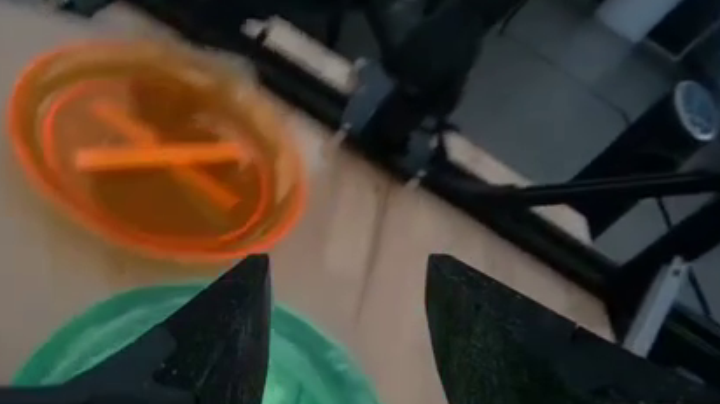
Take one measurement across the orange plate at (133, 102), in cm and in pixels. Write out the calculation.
Actual size ≈ 15.5 cm
Opposite edges: (14, 152), (296, 152)
Size in the image = 296 - 14 = 282 px
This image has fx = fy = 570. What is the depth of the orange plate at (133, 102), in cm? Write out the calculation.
Depth = focal length * actual size / size in the image = 570 * 15.5 / 282 = 31.3 cm
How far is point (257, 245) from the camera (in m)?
0.28
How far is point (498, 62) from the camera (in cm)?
389.2
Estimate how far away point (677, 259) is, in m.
0.67
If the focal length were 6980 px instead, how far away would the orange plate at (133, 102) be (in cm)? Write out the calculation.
Depth = focal length * actual size / size in the image = 6980 * 15.5 / 282 = 383.7 cm
